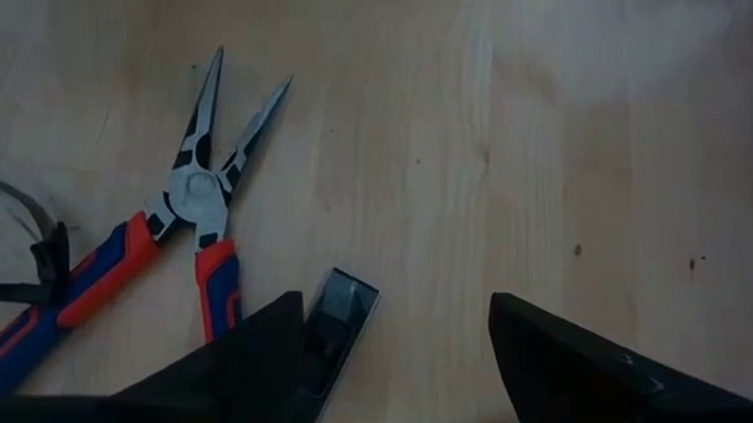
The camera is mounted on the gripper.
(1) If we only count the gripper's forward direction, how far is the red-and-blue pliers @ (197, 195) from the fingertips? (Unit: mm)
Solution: 70
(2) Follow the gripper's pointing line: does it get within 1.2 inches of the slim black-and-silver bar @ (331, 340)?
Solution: No
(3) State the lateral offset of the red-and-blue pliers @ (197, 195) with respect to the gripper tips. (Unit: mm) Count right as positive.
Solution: -74
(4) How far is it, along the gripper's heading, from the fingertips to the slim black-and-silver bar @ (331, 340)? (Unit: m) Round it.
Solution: 0.05
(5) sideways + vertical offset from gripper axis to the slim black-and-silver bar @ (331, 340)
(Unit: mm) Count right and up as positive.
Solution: [-20, -45]
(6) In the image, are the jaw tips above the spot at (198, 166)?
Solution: No
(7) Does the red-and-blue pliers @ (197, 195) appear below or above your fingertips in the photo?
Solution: Above
